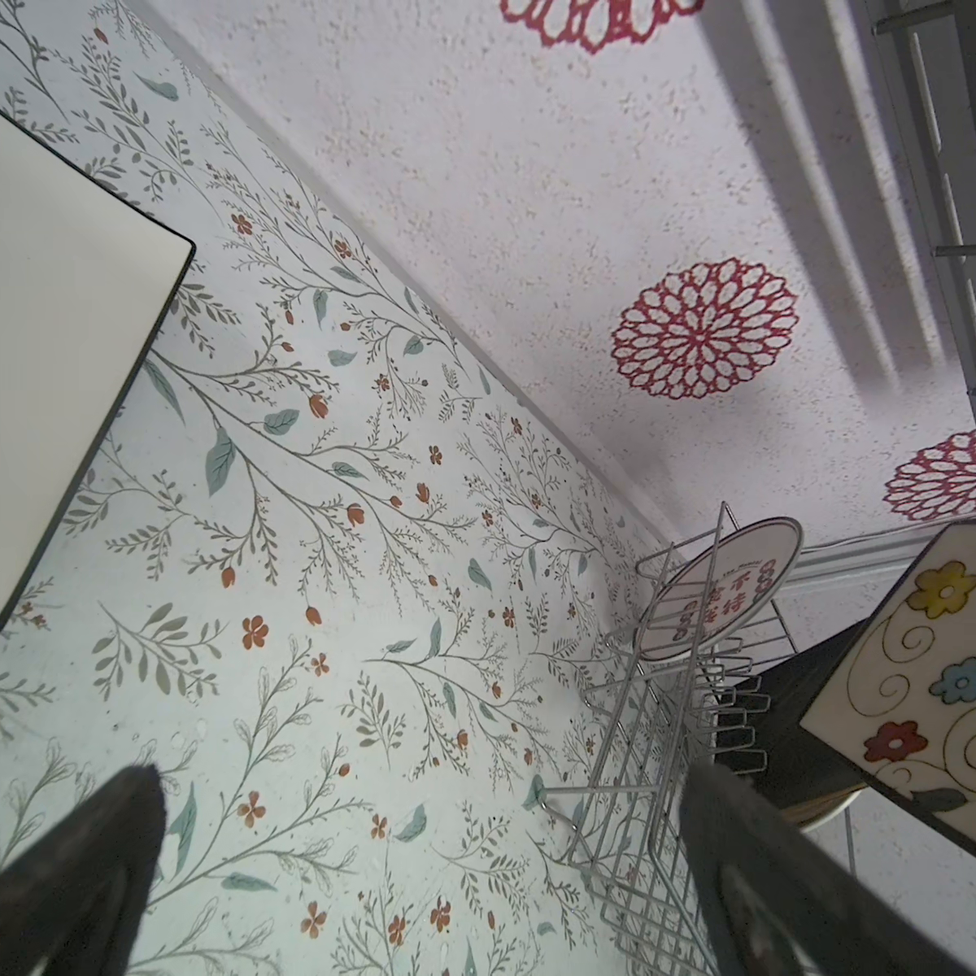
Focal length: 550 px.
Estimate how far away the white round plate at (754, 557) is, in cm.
53.3
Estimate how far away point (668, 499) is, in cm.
78.3
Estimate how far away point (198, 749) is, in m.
0.26
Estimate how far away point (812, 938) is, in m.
0.07
